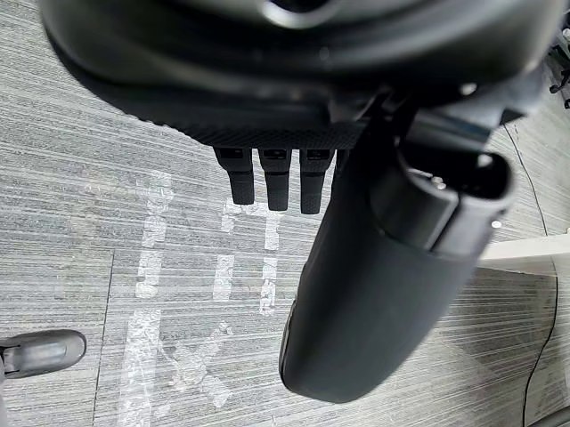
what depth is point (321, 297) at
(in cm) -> approx. 6.8 cm
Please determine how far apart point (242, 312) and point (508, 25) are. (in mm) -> approx. 648 mm
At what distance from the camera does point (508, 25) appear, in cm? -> approx. 4.0 cm
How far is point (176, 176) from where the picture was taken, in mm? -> approx. 580 mm
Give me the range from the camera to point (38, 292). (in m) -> approx. 0.440 m
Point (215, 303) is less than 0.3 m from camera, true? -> no
